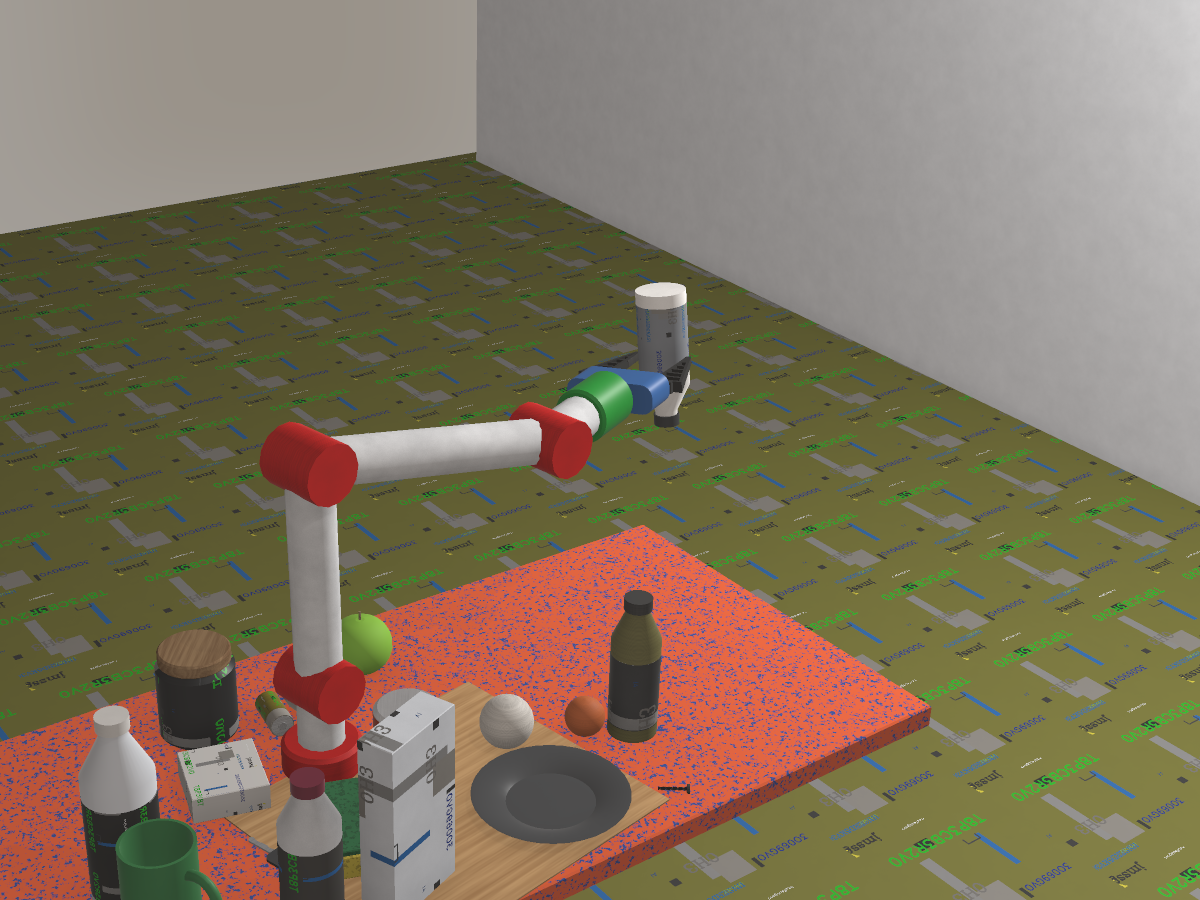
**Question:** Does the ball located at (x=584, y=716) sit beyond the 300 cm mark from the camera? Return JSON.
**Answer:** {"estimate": false}

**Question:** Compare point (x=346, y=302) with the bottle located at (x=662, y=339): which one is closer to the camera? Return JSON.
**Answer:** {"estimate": "bottle located at (x=662, y=339)"}

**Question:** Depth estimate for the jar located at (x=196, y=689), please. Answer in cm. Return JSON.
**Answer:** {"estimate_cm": 176}

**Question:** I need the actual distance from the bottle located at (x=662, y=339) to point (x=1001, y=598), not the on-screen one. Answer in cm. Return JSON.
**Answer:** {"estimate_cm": 220}

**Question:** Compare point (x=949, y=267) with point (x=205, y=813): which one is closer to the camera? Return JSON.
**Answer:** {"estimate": "point (x=205, y=813)"}

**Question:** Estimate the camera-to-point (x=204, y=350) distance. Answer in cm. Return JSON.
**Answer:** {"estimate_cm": 509}

